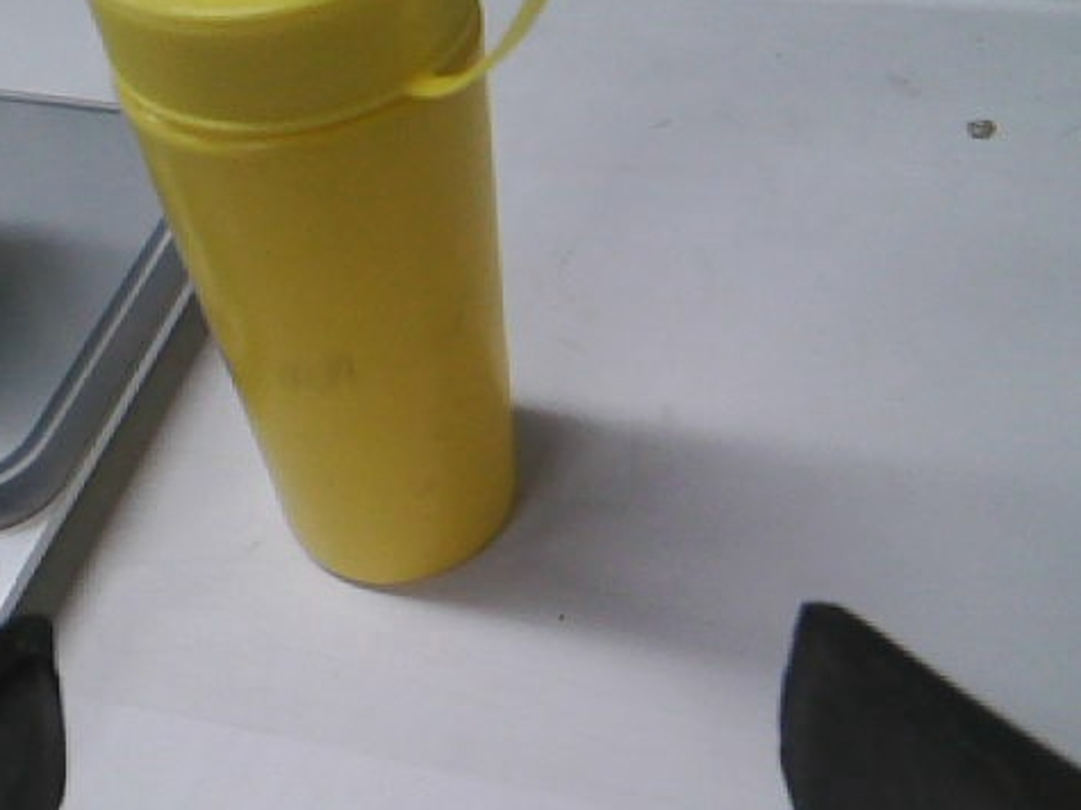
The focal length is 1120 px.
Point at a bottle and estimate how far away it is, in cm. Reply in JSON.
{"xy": [285, 10], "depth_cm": 15.2}
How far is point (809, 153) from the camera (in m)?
0.36
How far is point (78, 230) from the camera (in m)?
0.32
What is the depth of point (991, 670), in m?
0.25
